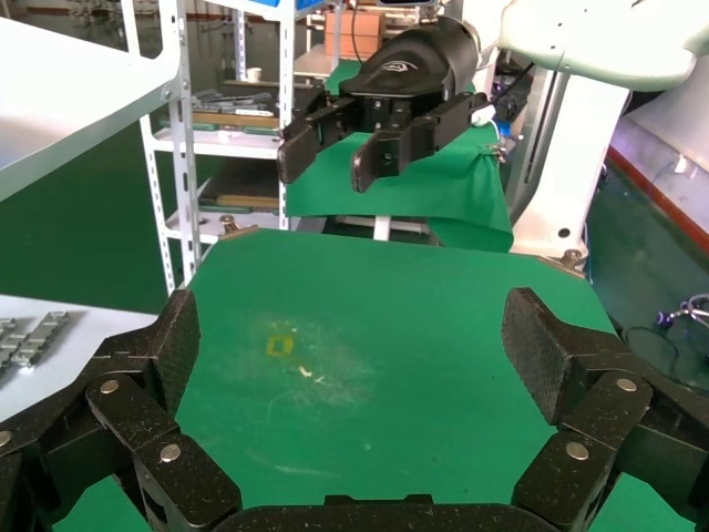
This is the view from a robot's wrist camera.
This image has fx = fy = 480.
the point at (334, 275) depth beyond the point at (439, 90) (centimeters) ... 34.2
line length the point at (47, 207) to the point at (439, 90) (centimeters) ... 244.5
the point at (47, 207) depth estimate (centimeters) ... 223.1
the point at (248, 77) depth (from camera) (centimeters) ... 190.2
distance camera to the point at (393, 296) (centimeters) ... 67.3
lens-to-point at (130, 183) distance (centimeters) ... 250.0
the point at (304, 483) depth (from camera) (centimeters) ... 43.2
